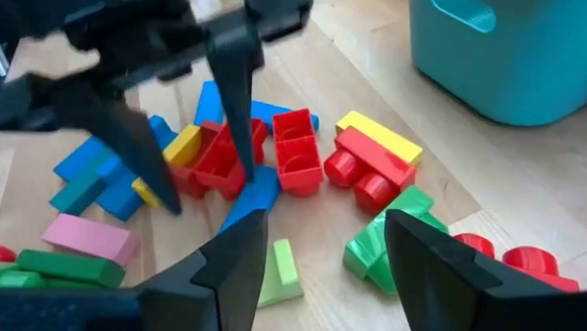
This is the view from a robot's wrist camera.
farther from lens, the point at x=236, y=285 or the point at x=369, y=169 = The point at x=369, y=169
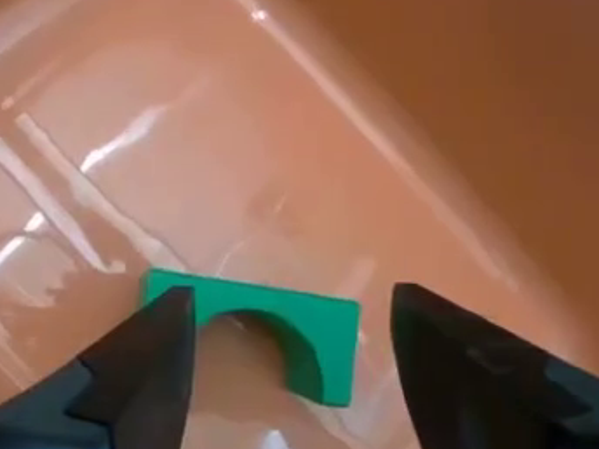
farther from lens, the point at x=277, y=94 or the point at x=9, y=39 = The point at x=277, y=94
